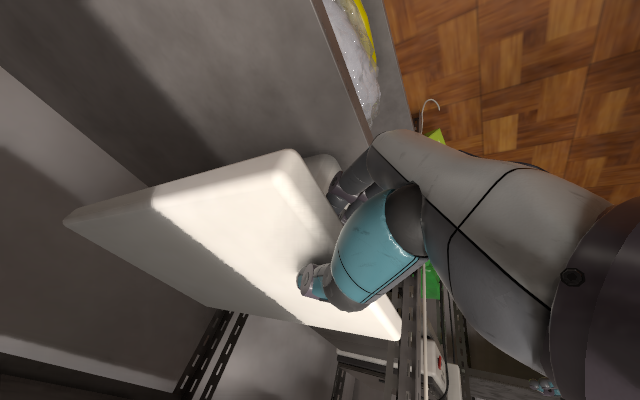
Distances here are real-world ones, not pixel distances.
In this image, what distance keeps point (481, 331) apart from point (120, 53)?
0.494m

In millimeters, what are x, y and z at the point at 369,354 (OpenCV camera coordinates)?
(148, 462, 707)

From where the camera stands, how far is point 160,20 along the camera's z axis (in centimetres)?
28.8

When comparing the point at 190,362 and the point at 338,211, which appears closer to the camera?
the point at 338,211

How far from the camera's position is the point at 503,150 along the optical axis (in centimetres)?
104.0

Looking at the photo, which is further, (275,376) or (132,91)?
(275,376)

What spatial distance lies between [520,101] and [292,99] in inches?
39.44

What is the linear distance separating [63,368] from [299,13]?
71.7cm

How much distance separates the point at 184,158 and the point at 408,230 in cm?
50.3

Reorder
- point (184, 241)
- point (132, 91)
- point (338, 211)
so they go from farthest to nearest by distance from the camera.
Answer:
point (132, 91), point (184, 241), point (338, 211)

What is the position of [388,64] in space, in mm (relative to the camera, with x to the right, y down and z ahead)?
(191, -378, 660)

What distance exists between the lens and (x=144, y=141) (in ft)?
1.549

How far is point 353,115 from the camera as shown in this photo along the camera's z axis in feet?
1.017

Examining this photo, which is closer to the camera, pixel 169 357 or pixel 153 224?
pixel 153 224

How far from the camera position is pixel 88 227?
0.974ft

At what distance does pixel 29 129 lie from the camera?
1.619 feet

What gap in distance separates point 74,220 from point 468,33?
110.4 cm

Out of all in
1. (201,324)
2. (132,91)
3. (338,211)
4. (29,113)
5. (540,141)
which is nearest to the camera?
(338,211)

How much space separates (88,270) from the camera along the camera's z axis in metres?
0.545

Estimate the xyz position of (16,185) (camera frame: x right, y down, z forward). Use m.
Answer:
(-0.603, -0.029, 0.470)

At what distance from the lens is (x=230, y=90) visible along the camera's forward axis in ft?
1.092

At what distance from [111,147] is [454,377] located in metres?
1.257

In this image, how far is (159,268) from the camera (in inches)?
13.90
